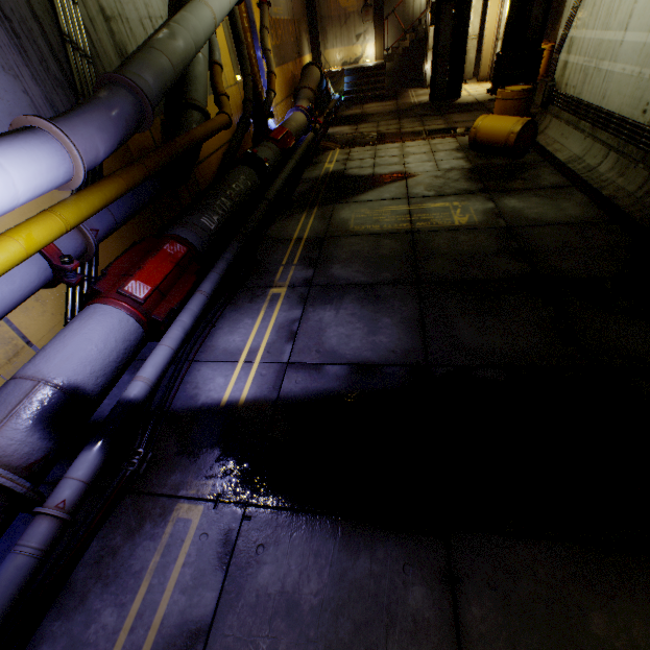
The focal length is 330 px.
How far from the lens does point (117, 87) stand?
3765 millimetres

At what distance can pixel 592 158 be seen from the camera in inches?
262

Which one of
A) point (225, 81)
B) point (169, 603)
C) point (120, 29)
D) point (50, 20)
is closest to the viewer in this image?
point (169, 603)

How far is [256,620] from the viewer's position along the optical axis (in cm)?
210

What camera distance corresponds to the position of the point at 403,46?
16235mm

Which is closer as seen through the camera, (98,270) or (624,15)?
(98,270)

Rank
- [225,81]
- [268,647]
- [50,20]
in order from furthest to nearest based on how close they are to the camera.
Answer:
[225,81]
[50,20]
[268,647]

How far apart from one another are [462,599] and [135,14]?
8631mm

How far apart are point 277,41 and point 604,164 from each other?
1219 centimetres

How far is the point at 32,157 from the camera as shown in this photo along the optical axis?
9.03ft

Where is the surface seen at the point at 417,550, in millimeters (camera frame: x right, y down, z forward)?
(634, 1535, 2276)

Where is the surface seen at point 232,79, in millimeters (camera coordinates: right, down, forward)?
(-2485, -6578, 8951)

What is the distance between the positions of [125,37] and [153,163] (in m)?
2.80

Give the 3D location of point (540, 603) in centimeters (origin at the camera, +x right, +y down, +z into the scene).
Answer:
(129, 167, 200)

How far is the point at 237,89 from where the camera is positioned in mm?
9255

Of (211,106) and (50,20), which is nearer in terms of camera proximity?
(50,20)

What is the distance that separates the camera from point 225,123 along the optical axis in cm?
631

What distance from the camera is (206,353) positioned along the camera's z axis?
4.04 m

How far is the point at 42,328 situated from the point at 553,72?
11.8 m

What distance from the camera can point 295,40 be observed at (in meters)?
15.2

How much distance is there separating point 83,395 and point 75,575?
1431mm

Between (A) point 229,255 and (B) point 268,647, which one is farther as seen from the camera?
(A) point 229,255

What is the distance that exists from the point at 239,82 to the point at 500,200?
26.0ft
